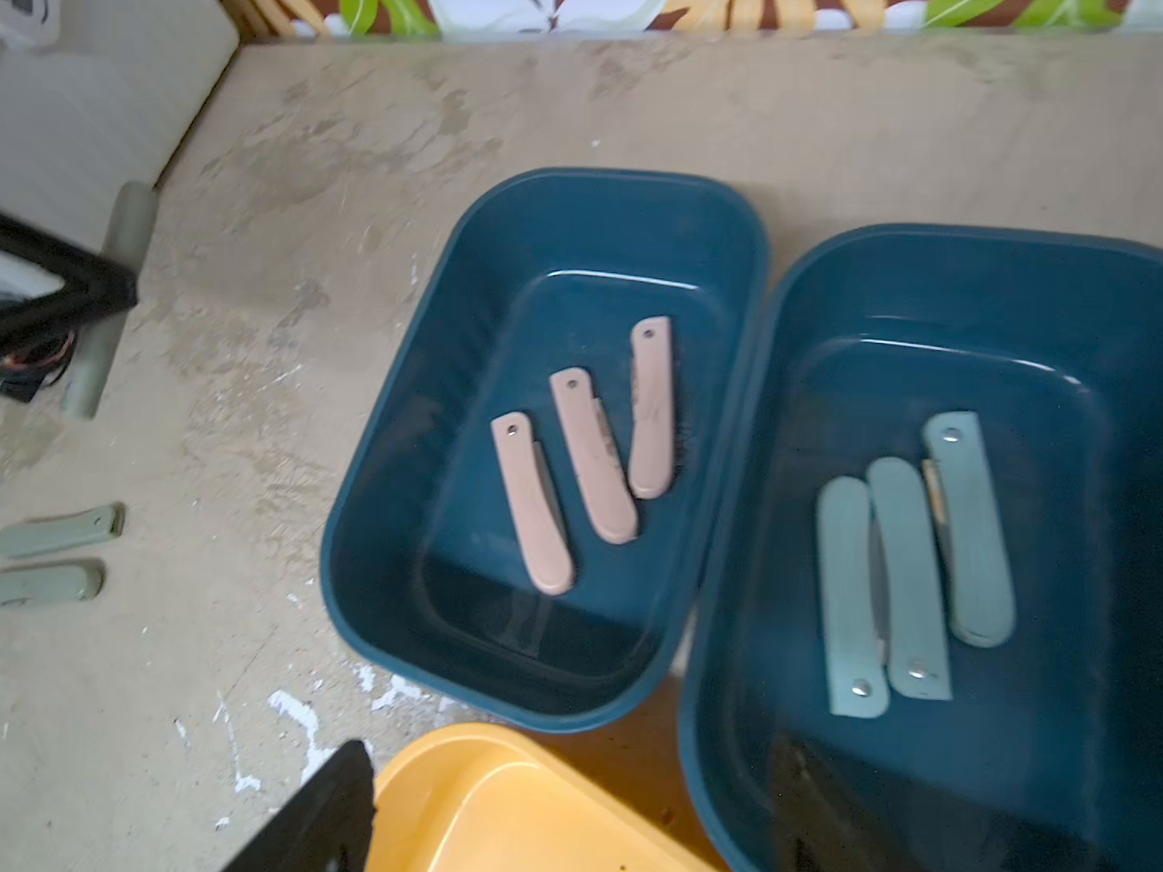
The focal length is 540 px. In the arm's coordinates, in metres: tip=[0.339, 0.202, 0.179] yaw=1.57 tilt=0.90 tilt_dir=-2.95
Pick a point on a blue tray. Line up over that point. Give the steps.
Blue tray: at (1100, 794)
Spot straight below the gripper: (653, 742)
Error right in the image ≈ 0.162 m
Error up in the image ≈ -0.014 m
Image right, in the arm's axes = (cos(yaw), sin(yaw)) = (cos(1.57), sin(1.57)) = (0.001, 1.000)
Image up, in the arm's axes = (-sin(yaw), cos(yaw)) = (-1.000, 0.001)
Move = error right × image right + error up × image up = 0.162 × (0.001, 1.000) + (-0.014) × (-1.000, 0.001) = (0.014, 0.162) m
Target = tip + move = (0.339, 0.202) + (0.014, 0.162) = (0.353, 0.364) m
Distance to move = √(0.014² + 0.162²) = 0.163 m
Lined up to begin with (within 0.02 m)? 0.163 ≥ 0.02, so no
